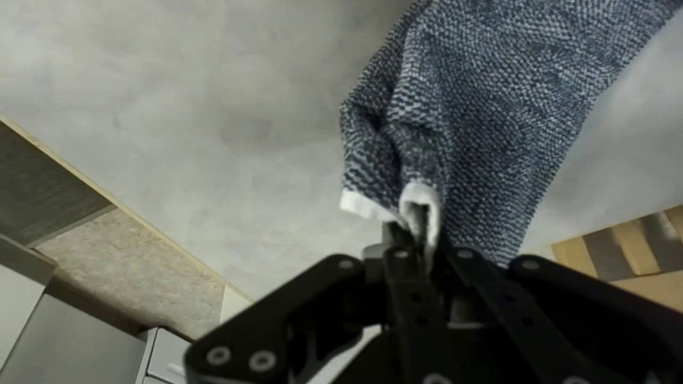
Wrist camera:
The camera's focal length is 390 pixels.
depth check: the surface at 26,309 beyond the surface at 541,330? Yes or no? yes
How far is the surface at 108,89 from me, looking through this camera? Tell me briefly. Looks like 294 mm.
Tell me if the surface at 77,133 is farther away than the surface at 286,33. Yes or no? yes
